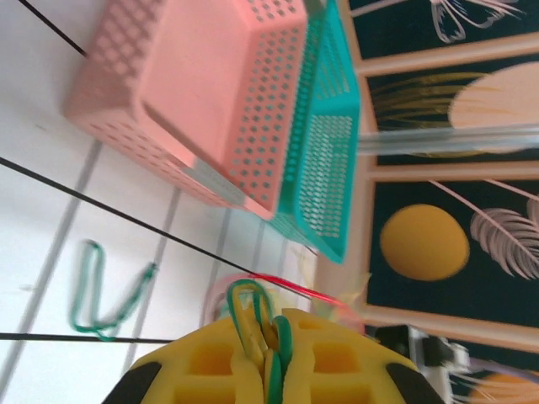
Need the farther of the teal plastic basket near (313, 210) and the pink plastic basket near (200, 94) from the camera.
The teal plastic basket.
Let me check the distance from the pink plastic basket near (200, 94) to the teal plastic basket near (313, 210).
Roughly 31.7 centimeters.
